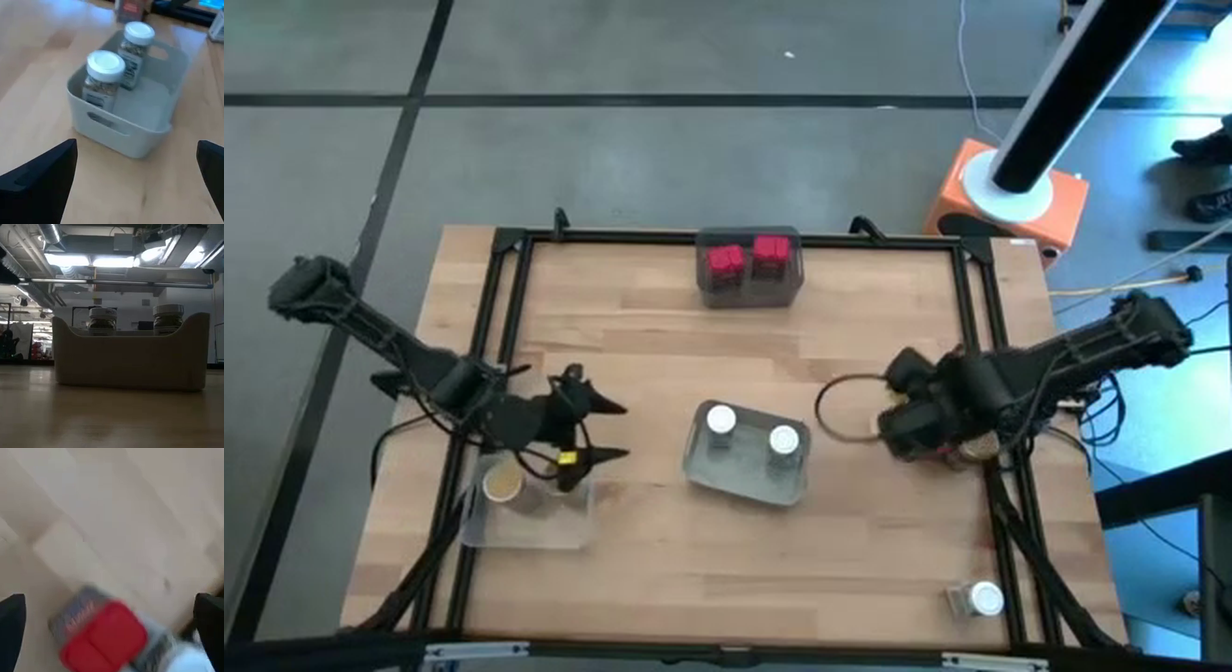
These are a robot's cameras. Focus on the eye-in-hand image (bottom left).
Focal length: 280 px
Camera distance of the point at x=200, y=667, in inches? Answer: 8.9 inches.
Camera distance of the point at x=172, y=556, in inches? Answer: 12.7 inches.
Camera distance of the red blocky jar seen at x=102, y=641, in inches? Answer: 8.5 inches.
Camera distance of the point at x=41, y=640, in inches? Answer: 11.2 inches.
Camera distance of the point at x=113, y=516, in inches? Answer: 11.7 inches.
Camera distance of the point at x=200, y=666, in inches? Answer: 8.9 inches.
